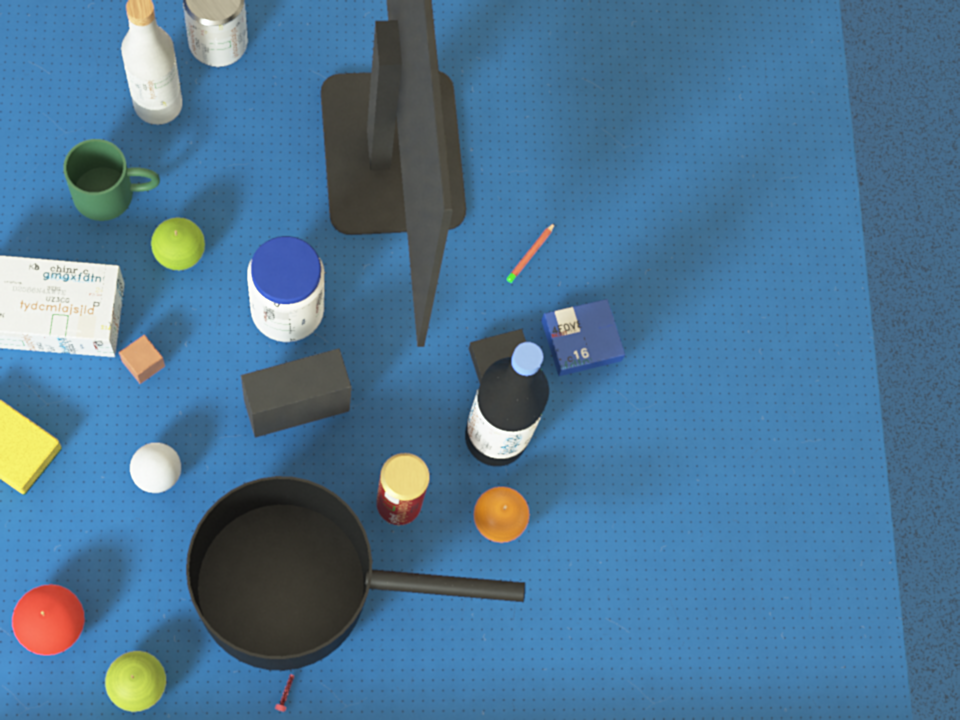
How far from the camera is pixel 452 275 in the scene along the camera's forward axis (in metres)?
2.008

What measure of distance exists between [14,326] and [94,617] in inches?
13.59

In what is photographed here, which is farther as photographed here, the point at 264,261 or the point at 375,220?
the point at 375,220

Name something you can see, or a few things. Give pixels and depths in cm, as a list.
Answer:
- block (142,359): 189.8 cm
- box (583,337): 197.1 cm

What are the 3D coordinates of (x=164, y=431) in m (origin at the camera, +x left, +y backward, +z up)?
(0.370, -1.911, -0.084)

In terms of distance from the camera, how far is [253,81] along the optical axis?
2.065 metres

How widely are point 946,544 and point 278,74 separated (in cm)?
135.2

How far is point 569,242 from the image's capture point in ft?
6.686

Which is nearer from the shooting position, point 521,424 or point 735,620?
point 521,424

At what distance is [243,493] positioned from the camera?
1.806 metres

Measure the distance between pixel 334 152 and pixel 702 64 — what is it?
0.501 metres

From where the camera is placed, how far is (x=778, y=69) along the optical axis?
2.146 meters

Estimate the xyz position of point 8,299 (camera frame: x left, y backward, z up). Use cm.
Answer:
(54.4, -188.0, 7.0)

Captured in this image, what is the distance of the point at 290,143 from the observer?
204.3cm

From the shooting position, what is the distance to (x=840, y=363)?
2.023 m

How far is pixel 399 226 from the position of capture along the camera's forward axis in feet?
6.598

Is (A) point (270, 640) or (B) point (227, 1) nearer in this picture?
(A) point (270, 640)

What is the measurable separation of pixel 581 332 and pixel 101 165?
0.622m
